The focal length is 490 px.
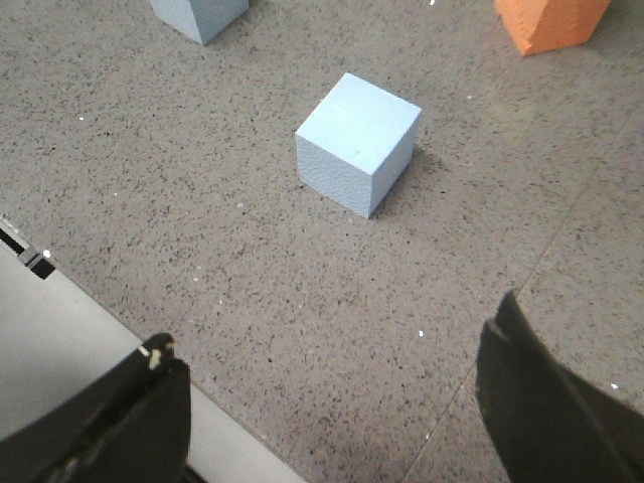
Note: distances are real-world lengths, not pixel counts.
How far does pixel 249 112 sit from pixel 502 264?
0.739 feet

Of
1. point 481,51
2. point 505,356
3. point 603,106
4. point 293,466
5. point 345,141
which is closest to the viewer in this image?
point 505,356

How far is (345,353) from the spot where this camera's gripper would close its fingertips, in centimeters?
20.3

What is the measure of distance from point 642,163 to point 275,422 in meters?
0.321

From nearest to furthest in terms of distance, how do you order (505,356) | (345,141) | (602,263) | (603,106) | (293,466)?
(505,356), (293,466), (345,141), (602,263), (603,106)

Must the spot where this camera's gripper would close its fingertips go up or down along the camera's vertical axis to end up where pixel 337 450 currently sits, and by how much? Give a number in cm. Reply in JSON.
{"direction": "down", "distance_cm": 9.6}

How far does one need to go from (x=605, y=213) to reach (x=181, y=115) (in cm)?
32.6

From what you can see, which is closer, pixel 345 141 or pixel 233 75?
pixel 345 141

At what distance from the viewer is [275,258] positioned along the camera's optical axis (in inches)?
13.52

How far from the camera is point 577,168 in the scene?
1.214 ft

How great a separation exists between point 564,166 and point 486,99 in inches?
3.18

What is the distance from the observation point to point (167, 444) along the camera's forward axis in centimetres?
10.4

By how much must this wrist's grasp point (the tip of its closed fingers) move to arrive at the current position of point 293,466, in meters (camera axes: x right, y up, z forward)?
(-0.018, -0.104, 0.169)

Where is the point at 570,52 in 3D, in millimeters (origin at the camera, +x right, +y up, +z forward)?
(211, 149, 420)

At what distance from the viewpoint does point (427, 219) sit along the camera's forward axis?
354 mm

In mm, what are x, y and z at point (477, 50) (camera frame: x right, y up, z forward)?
(135, 152, 424)

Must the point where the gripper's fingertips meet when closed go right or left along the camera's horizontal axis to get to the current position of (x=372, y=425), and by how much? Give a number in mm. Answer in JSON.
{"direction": "right", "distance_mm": 29}

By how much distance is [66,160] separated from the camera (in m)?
0.383

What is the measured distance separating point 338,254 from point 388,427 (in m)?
0.115

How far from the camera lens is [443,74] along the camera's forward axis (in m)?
0.414

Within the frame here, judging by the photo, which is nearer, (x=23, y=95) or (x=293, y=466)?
(x=293, y=466)

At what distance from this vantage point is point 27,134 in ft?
1.295

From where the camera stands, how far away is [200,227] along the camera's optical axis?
0.355 meters

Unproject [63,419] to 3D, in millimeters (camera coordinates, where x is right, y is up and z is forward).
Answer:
(-40, -30, 79)

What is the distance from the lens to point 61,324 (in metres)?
1.178

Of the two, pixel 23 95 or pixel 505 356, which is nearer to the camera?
pixel 505 356

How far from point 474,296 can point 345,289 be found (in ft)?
0.279
